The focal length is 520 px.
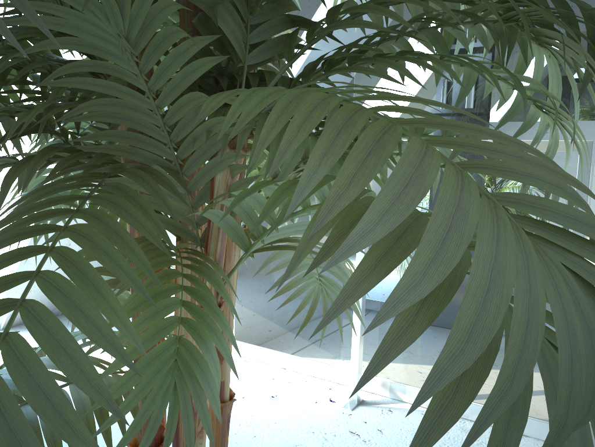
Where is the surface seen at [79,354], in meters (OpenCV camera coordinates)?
(-0.13, 0.08, 0.30)

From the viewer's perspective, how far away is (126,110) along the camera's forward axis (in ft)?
1.48

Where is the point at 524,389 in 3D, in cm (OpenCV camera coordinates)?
(8, 6, 19)

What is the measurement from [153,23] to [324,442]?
133 cm

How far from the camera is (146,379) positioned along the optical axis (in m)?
0.38

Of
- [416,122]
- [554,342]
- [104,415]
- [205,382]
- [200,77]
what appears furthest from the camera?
[200,77]

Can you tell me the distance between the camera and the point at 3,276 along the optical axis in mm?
353

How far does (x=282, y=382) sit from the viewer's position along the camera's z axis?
1.85m

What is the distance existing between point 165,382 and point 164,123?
0.22 m

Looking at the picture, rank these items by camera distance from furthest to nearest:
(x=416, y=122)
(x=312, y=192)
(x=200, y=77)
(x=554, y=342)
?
(x=200, y=77), (x=312, y=192), (x=416, y=122), (x=554, y=342)

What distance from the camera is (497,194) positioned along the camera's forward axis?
214mm

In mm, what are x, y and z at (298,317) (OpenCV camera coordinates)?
(3, 352, 1932)

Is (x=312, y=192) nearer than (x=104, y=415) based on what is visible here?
Yes

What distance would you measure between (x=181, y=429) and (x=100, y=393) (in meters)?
0.35

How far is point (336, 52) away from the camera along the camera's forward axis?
1.64 ft

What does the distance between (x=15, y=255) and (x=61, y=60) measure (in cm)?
27

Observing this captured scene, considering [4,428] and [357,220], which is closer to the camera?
[357,220]

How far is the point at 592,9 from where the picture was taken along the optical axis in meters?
0.49

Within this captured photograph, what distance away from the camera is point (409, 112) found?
0.27 meters

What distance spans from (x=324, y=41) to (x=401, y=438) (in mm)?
1308

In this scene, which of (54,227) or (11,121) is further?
(11,121)

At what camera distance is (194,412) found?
1.85ft

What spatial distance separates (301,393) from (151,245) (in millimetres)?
1401
